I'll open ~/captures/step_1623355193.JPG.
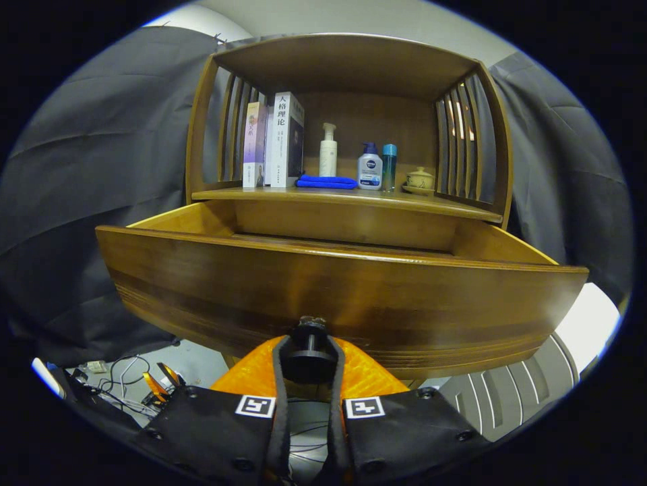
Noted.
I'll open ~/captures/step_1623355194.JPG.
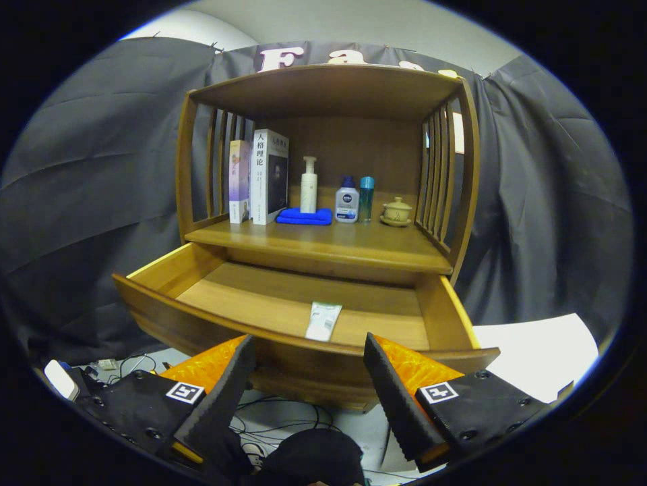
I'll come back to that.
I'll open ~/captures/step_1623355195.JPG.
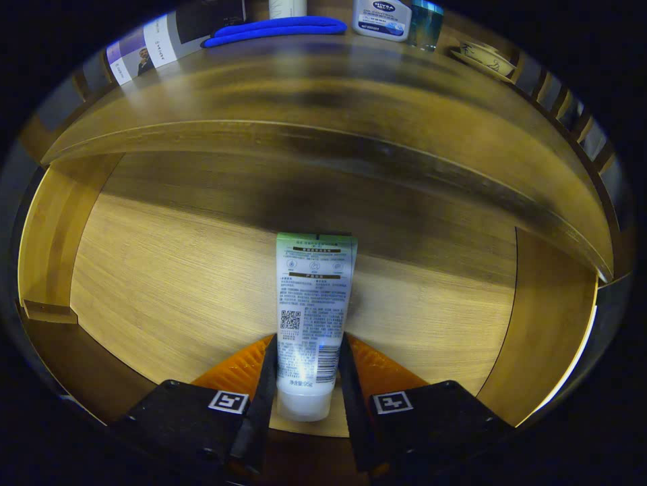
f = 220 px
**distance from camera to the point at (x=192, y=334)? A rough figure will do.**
133 millimetres

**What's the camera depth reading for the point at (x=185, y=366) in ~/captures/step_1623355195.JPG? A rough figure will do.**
129 millimetres

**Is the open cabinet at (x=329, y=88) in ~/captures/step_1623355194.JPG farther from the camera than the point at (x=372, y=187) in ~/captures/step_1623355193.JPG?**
no

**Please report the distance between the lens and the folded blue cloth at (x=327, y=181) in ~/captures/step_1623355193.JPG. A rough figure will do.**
478 millimetres

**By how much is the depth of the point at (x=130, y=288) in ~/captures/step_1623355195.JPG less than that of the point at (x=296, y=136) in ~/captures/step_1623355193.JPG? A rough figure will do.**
351 millimetres

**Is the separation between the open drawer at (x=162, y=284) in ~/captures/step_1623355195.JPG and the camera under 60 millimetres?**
no

